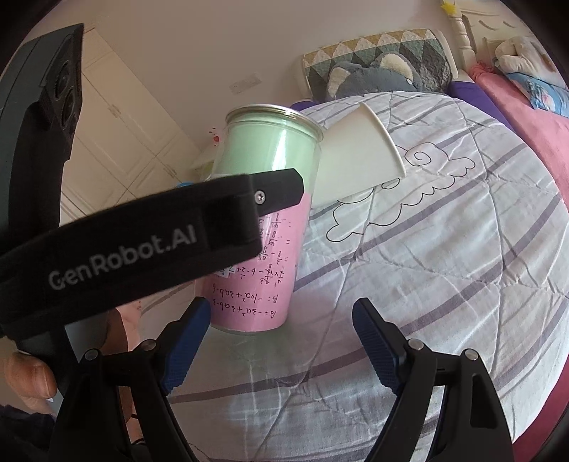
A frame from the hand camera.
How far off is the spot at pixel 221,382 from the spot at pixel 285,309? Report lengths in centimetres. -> About 8.1cm apart.
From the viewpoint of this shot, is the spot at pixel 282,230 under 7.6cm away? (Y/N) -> N
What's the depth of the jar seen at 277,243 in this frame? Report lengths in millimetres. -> I'd say 117mm.
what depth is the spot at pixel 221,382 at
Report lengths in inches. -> Looks like 5.4in.
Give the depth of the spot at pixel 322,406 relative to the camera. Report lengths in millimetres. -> 98mm or so.
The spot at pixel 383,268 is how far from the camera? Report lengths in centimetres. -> Somewhere near 13.2cm.
